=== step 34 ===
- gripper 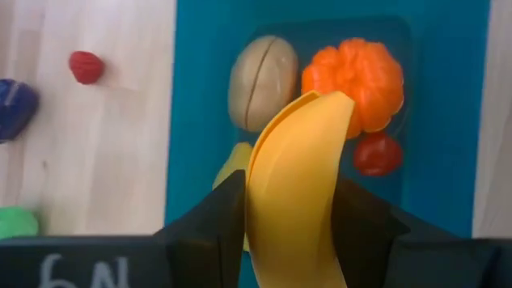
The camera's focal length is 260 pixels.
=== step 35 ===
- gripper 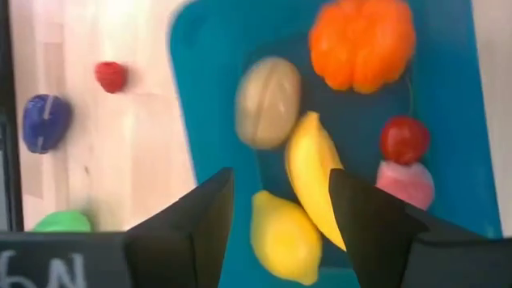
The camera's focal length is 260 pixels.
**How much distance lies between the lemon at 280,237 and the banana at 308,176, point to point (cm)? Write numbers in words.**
four centimetres

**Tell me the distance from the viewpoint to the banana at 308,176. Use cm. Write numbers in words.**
fifteen centimetres

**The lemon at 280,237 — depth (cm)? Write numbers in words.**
sixteen centimetres

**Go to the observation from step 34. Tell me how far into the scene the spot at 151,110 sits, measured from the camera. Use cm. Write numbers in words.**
twenty-two centimetres

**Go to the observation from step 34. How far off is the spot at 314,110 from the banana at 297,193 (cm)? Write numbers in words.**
three centimetres

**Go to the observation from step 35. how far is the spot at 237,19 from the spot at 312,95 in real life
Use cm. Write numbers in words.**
seven centimetres

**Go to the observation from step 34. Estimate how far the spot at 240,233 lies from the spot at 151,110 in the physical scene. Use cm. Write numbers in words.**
sixteen centimetres

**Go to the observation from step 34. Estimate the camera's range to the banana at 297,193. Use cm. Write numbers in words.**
eight centimetres

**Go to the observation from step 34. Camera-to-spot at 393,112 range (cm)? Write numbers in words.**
thirteen centimetres

